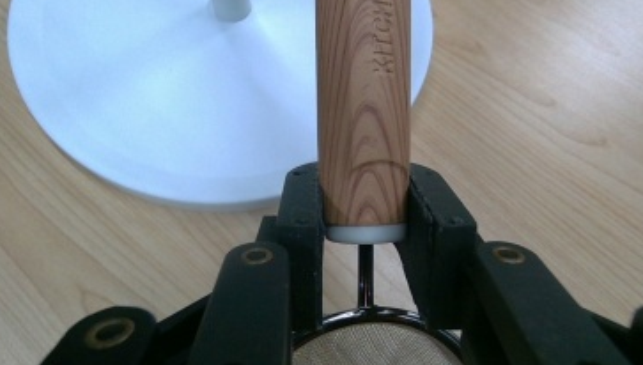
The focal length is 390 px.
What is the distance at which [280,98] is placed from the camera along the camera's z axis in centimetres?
18.5

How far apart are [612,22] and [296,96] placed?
0.654ft

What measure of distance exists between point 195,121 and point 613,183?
0.690 feet

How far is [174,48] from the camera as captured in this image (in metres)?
0.190

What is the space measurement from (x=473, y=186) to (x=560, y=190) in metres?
0.046

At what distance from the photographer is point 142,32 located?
0.631 ft

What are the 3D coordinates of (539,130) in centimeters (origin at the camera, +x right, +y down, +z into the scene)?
(11.5, -2.8, 19.8)

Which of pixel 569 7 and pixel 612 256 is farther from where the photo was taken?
pixel 569 7

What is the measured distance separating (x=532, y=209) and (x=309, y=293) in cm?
14.9

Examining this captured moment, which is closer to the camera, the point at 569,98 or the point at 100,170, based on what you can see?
the point at 100,170

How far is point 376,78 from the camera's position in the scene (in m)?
0.088

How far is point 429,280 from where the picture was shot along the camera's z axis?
78mm

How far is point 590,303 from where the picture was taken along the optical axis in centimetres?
17.1

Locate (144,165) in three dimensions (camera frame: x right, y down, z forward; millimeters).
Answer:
(-77, -7, 170)

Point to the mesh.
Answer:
(371,362)

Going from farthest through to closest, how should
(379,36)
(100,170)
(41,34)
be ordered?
(41,34), (100,170), (379,36)

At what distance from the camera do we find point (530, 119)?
0.200 metres

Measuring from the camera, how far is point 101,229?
0.171 metres
